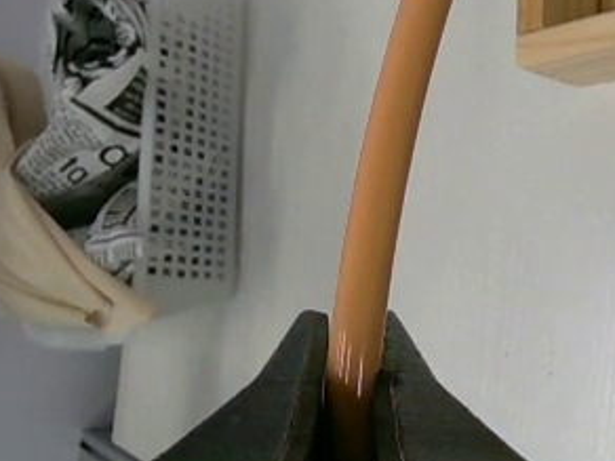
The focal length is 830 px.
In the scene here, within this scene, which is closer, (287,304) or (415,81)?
(415,81)

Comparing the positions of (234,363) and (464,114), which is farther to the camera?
(234,363)

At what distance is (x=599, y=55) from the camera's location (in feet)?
1.197

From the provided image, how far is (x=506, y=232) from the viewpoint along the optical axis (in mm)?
452

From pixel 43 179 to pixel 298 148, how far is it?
18.6 cm

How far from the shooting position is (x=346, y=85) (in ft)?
1.928

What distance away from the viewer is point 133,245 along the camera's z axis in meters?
0.571

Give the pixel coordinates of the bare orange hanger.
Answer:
(403, 102)

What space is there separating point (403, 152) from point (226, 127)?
0.580m

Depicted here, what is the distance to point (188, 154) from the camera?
64.3 centimetres

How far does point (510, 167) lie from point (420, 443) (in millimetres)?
385

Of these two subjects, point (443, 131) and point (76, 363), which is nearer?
point (443, 131)

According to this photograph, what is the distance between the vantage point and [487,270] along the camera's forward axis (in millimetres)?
461

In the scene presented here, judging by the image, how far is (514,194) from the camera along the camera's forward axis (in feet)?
1.472

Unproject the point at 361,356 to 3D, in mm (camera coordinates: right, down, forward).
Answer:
(7, 17, 111)

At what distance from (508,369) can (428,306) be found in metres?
0.073

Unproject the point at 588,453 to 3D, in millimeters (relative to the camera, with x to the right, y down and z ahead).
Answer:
(138, 109, 396)

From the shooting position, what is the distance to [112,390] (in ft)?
3.112
